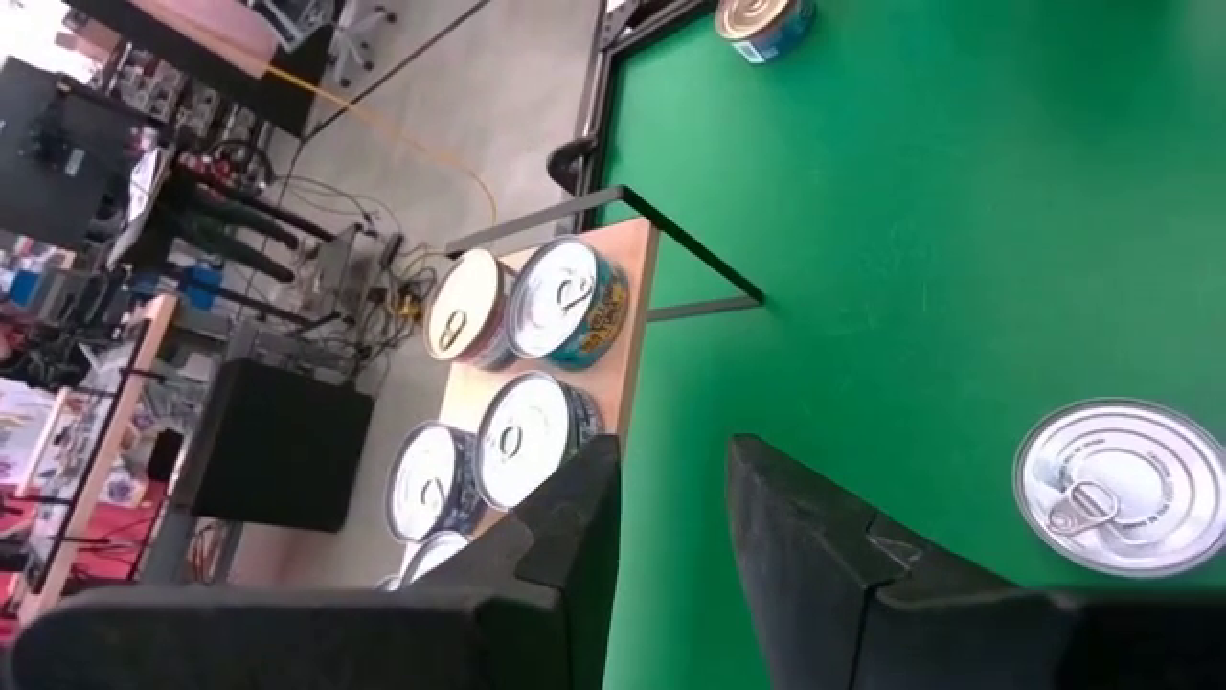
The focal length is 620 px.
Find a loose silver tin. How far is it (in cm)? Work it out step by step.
Position in the image: (1108, 487)
Endpoints: (1119, 399), (1119, 575)
Size in pixels = 575 - 399 = 176 px
Physical size ~ 8.4 cm
Depth = focal length * physical size / size in pixels = 620 * 8.4 / 176 = 29.6 cm
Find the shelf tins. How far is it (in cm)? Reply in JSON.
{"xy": [567, 303], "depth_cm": 38.8}
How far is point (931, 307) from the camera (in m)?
0.41
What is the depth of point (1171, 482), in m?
0.28
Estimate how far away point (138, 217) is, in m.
2.49
